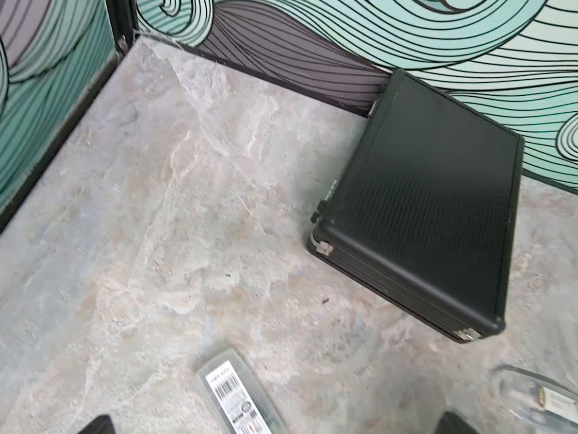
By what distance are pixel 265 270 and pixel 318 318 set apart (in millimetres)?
75

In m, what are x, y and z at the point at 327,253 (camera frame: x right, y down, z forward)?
(0.041, 0.039, 0.358)

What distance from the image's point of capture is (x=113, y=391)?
27.2 centimetres

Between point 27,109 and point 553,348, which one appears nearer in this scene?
point 27,109

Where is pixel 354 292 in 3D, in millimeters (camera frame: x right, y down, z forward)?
(74, 83, 374)

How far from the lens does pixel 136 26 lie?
51.5cm

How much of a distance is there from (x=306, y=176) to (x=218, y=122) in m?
0.140

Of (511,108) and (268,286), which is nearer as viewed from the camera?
(268,286)

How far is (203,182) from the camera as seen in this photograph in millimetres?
398

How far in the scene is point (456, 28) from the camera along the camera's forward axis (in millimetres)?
454

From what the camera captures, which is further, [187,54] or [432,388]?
[187,54]

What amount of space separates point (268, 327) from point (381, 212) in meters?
0.167

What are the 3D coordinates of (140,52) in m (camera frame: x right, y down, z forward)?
(-0.218, -0.223, 0.481)

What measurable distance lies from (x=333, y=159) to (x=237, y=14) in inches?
9.49

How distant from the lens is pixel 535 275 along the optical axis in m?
0.457

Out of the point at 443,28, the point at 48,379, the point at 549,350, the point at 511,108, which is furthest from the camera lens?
the point at 511,108

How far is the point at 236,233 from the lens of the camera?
14.75 inches

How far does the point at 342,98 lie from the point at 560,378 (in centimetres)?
45.7

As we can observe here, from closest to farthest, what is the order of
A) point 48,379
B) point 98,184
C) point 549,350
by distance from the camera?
1. point 48,379
2. point 98,184
3. point 549,350

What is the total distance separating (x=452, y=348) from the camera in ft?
1.217

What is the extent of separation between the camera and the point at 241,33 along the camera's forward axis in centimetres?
50.2

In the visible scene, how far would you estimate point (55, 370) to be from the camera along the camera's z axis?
0.885 ft

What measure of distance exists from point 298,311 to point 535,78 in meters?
0.453
